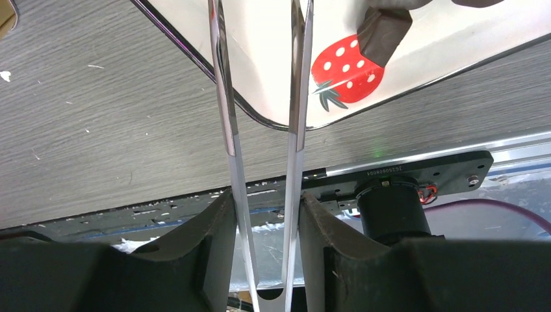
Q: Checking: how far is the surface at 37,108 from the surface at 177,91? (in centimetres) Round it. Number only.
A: 11
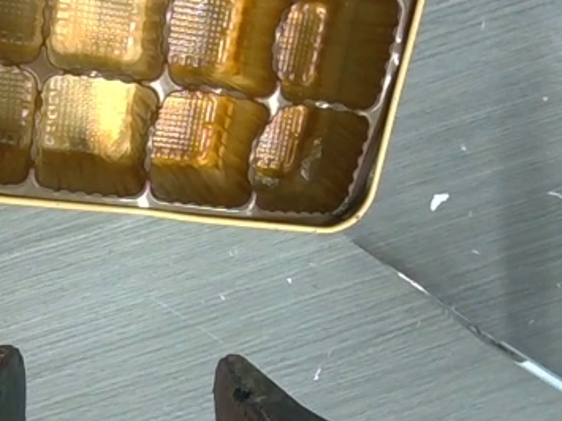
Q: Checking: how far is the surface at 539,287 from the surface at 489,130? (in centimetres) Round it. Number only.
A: 10
